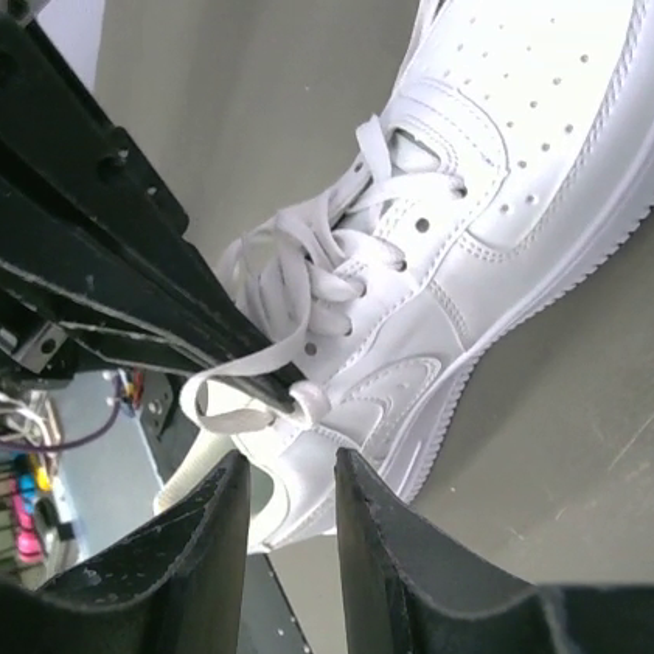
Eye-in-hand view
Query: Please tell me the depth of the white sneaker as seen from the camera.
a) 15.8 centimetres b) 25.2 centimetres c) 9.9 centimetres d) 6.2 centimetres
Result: a
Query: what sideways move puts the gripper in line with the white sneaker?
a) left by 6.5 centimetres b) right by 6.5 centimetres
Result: b
